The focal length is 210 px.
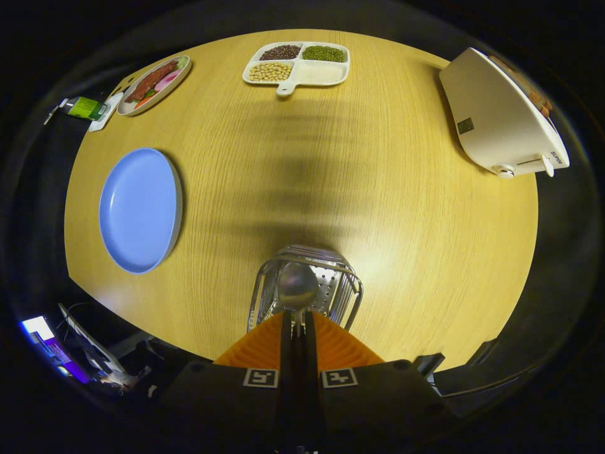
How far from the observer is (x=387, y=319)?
8.47 inches

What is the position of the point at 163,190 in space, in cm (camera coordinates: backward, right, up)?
(-24.3, -19.7, 6.2)

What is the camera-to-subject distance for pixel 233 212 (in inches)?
9.39

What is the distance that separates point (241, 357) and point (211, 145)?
0.912 feet

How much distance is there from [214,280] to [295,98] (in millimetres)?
299

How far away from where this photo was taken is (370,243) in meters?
0.22

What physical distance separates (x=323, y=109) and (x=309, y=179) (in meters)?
0.12

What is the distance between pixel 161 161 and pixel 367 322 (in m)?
0.38

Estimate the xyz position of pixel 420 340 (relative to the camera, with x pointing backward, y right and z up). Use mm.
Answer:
(-208, 163, -176)

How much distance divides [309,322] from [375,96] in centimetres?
31.2

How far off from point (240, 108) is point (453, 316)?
1.481ft

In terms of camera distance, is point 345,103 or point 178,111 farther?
point 178,111

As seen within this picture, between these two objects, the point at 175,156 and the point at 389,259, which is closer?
the point at 389,259

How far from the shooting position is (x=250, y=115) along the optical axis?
239mm

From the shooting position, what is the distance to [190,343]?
246mm

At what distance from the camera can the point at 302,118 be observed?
23.1 cm

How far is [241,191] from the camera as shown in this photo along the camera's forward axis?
23.8 centimetres

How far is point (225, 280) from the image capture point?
0.783 ft

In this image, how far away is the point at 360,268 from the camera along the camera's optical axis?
22.1cm

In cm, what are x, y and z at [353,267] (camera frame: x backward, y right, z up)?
(-22.2, 5.7, -5.2)
